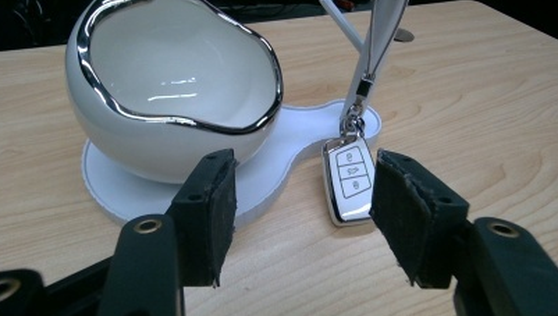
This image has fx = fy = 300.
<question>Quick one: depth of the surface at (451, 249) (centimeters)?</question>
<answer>7.3</answer>
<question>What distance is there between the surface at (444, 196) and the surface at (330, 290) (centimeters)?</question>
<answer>14.0</answer>
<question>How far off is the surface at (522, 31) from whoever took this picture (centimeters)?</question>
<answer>48.2</answer>
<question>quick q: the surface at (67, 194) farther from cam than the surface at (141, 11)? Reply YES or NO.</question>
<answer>YES</answer>
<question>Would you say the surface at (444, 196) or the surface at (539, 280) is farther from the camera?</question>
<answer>surface at (444, 196)</answer>
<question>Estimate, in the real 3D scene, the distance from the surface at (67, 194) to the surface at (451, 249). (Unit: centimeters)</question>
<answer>25.0</answer>
